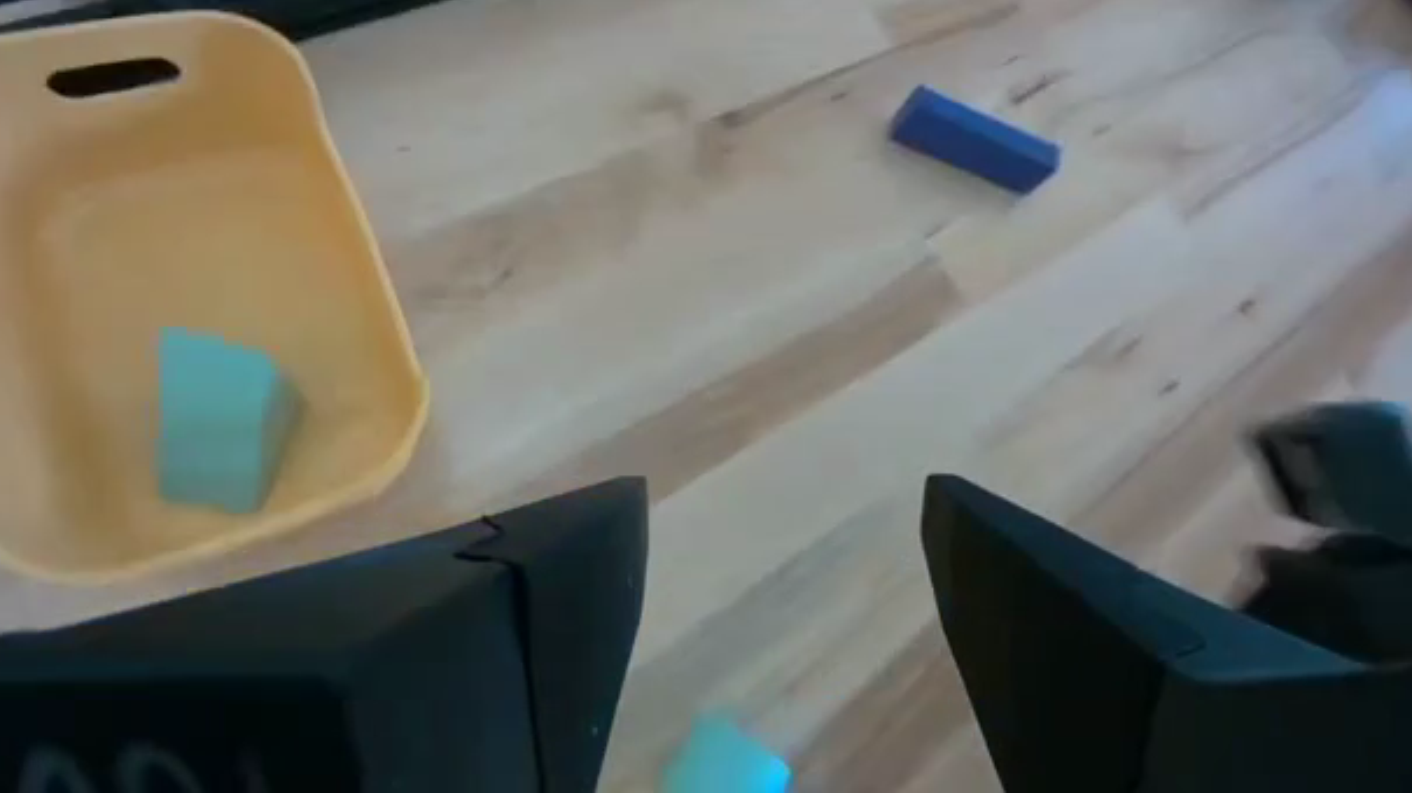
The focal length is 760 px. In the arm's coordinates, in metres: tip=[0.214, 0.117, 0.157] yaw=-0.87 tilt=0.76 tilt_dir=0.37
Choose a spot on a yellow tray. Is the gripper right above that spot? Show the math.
Yellow tray: at (162, 206)
Spot straight below the gripper: (606, 599)
Gap right in the picture ≈ -0.158 m
Gap up in the picture ≈ 0.124 m
Picture right, in the arm's axes = (cos(yaw), sin(yaw)) = (cos(-0.87), sin(-0.87)) = (0.645, -0.764)
Picture up, in the arm's axes = (-sin(yaw), cos(yaw)) = (0.764, 0.645)
Move = gap right × picture right + gap up × picture up = -0.158 × (0.645, -0.764) + 0.124 × (0.764, 0.645) = (-0.007, 0.201) m
Goal = tip + move = (0.214, 0.117) + (-0.007, 0.201) = (0.207, 0.318) m
Distance to move = √((-0.007)² + 0.201²) = 0.201 m
Lined up (within 0.02 m)? 0.201 ≥ 0.02, so no
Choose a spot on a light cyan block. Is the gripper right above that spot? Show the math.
Light cyan block: at (229, 399)
Spot straight below the gripper: (606, 599)
Gap right in the picture ≈ -0.116 m
Gap up in the picture ≈ 0.051 m
Picture right, in the arm's axes = (cos(yaw), sin(yaw)) = (cos(-0.87), sin(-0.87)) = (0.645, -0.764)
Picture up, in the arm's axes = (-sin(yaw), cos(yaw)) = (0.764, 0.645)
Move = gap right × picture right + gap up × picture up = -0.116 × (0.645, -0.764) + 0.051 × (0.764, 0.645) = (-0.036, 0.122) m
Goal = tip + move = (0.214, 0.117) + (-0.036, 0.122) = (0.178, 0.239) m
Distance to move = √((-0.036)² + 0.122²) = 0.127 m
Lined up (within 0.02 m)? 0.127 ≥ 0.02, so no
